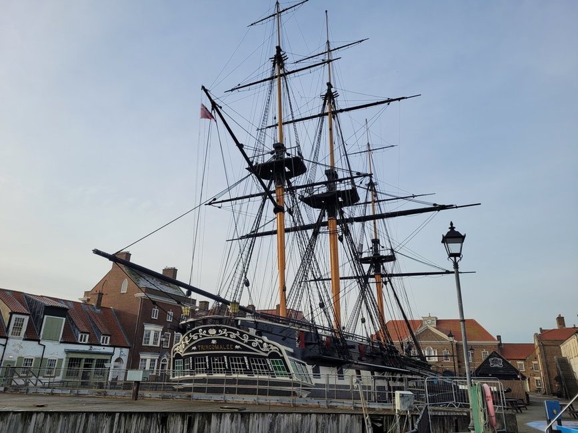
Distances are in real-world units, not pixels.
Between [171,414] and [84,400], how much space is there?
19.7ft

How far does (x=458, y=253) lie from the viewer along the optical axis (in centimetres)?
898

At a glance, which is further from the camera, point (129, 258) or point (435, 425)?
point (129, 258)

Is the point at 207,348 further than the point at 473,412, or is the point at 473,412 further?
the point at 207,348

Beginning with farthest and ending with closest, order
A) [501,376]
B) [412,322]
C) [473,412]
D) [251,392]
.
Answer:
[412,322] → [501,376] → [251,392] → [473,412]

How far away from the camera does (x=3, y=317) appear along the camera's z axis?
27.6 m

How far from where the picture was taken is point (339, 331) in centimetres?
2073

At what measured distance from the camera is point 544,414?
23.0 m

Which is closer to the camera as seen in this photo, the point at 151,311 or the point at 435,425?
the point at 435,425

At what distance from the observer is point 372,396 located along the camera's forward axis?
572 inches

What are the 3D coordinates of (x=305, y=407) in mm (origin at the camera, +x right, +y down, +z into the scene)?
(533, 6362, 13844)

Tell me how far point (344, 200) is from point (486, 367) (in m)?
17.4

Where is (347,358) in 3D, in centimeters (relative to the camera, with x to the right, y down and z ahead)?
(302, 729, 2138)

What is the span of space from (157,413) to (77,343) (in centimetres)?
2567

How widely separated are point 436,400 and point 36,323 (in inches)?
1083

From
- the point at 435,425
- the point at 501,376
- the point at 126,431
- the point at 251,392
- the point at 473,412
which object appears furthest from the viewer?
the point at 501,376

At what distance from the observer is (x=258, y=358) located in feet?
56.0

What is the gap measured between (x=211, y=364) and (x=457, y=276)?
41.7 ft

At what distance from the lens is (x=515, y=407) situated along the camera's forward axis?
982 inches

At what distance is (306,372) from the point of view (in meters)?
17.9

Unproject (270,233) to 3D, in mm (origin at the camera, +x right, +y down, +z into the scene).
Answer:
(-1586, 1444, 35312)

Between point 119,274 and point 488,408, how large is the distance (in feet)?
123

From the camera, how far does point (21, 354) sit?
27.6 m
